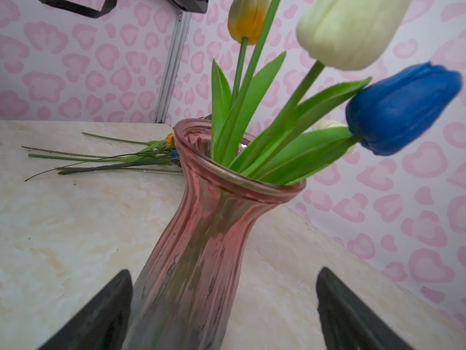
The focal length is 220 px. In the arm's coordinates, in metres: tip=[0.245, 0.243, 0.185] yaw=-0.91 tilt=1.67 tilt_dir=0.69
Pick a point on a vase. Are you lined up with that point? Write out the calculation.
Vase: pixel (185, 286)
Going straight down, the gripper lands: below the picture
Gap right in the picture ≈ -0.007 m
Gap up in the picture ≈ 0.047 m
Picture right, in the arm's axes = (cos(yaw), sin(yaw)) = (cos(-0.91), sin(-0.91)) = (0.614, -0.790)
Picture up, in the arm's axes = (-sin(yaw), cos(yaw)) = (0.790, 0.614)
Move = gap right × picture right + gap up × picture up = -0.007 × (0.614, -0.790) + 0.047 × (0.790, 0.614) = (0.033, 0.034) m
Goal = tip + move = (0.245, 0.243) + (0.033, 0.034) = (0.278, 0.277) m
Length of the move = √(0.033² + 0.034²) = 0.047 m
Lined up (within 0.02 m)? 0.047 ≥ 0.02, so no
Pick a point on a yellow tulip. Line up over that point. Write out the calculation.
Yellow tulip: pixel (348, 25)
Going straight down, the gripper lands: below the picture
Gap right in the picture ≈ 0.011 m
Gap up in the picture ≈ 0.011 m
Picture right, in the arm's axes = (cos(yaw), sin(yaw)) = (cos(-0.91), sin(-0.91)) = (0.614, -0.790)
Picture up, in the arm's axes = (-sin(yaw), cos(yaw)) = (0.790, 0.614)
Move = gap right × picture right + gap up × picture up = 0.011 × (0.614, -0.790) + 0.011 × (0.790, 0.614) = (0.015, -0.002) m
Goal = tip + move = (0.245, 0.243) + (0.015, -0.002) = (0.260, 0.241) m
Length of the move = √(0.015² + (-0.002)²) = 0.015 m
Lined up to begin with (within 0.02 m)? 0.015 < 0.02, so yes
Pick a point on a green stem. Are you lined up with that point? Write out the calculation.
Green stem: pixel (245, 39)
Going straight down, the gripper lands: below the picture
Gap right in the picture ≈ -0.014 m
Gap up in the picture ≈ 0.116 m
Picture right, in the arm's axes = (cos(yaw), sin(yaw)) = (cos(-0.91), sin(-0.91)) = (0.614, -0.790)
Picture up, in the arm's axes = (-sin(yaw), cos(yaw)) = (0.790, 0.614)
Move = gap right × picture right + gap up × picture up = -0.014 × (0.614, -0.790) + 0.116 × (0.790, 0.614) = (0.083, 0.082) m
Goal = tip + move = (0.245, 0.243) + (0.083, 0.082) = (0.328, 0.325) m
Length of the move = √(0.083² + 0.082²) = 0.117 m
Lined up (within 0.02 m)? 0.117 ≥ 0.02, so no
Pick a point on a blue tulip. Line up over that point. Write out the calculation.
Blue tulip: pixel (397, 107)
Going straight down, the gripper lands: below the picture
Gap right in the picture ≈ 0.053 m
Gap up in the picture ≈ 0.024 m
Picture right, in the arm's axes = (cos(yaw), sin(yaw)) = (cos(-0.91), sin(-0.91)) = (0.614, -0.790)
Picture up, in the arm's axes = (-sin(yaw), cos(yaw)) = (0.790, 0.614)
Move = gap right × picture right + gap up × picture up = 0.053 × (0.614, -0.790) + 0.024 × (0.790, 0.614) = (0.052, -0.027) m
Goal = tip + move = (0.245, 0.243) + (0.052, -0.027) = (0.297, 0.216) m
Length of the move = √(0.052² + (-0.027)²) = 0.059 m
Lined up to begin with (within 0.02 m)? 0.059 ≥ 0.02, so no
